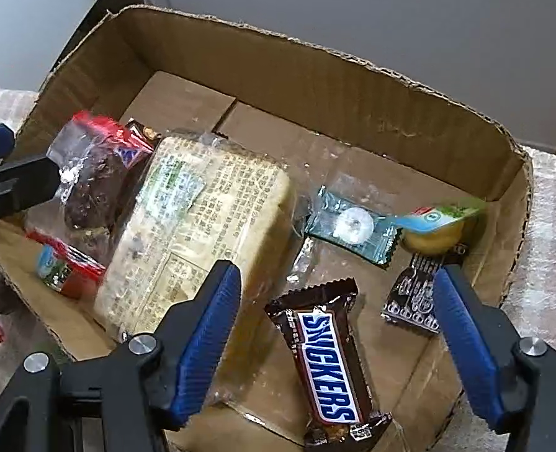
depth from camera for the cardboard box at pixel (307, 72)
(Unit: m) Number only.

0.173

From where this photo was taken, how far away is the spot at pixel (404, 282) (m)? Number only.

0.167

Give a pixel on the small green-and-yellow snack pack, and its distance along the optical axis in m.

(440, 227), 0.160 meters

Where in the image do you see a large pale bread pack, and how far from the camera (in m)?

(201, 233), 0.165 meters

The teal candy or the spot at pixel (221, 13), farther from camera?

spot at pixel (221, 13)

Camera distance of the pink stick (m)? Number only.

Pink stick not visible

